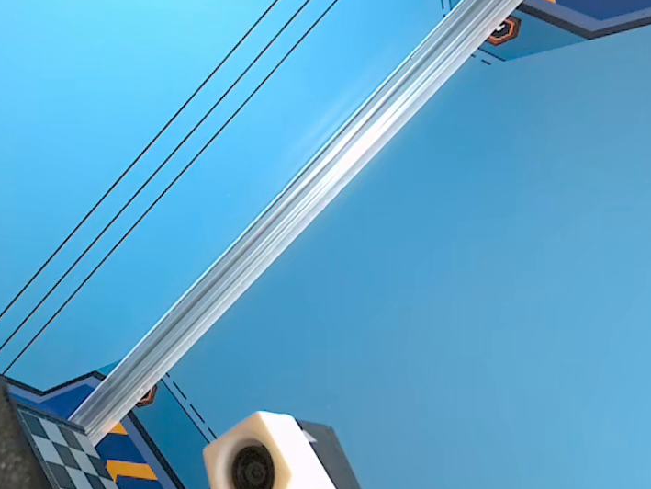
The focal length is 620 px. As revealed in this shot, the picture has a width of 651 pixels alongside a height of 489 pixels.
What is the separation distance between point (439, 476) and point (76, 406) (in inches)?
19.45

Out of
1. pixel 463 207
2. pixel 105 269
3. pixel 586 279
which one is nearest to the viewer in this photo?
pixel 105 269

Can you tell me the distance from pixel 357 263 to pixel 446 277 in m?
0.109

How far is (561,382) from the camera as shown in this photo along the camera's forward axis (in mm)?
768

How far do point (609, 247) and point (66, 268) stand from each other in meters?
0.599

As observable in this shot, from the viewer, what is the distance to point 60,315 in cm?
72.9

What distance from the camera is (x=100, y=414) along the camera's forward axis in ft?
2.818

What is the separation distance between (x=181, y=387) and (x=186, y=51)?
448 millimetres

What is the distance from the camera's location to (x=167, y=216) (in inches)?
30.47

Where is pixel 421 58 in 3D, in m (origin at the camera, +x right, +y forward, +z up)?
(0.110, 0.937, 0.227)

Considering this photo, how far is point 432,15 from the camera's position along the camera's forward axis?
914mm

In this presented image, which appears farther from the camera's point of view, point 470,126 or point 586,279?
point 470,126

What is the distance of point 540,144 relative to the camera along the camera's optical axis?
0.873m

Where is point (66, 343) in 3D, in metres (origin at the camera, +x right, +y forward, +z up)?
(-0.339, 0.765, -0.121)

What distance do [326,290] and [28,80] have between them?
0.483 m

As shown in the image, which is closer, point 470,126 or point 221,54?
point 221,54

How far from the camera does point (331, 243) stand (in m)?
0.907

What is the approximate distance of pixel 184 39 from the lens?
2.106 feet

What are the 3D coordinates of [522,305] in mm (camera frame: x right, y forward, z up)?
(206, 809, -70)

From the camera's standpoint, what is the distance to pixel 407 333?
2.727 feet

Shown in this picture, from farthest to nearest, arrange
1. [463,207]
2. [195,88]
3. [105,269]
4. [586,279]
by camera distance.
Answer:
[463,207] > [586,279] > [105,269] > [195,88]

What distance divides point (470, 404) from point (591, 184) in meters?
0.267

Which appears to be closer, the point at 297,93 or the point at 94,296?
the point at 94,296
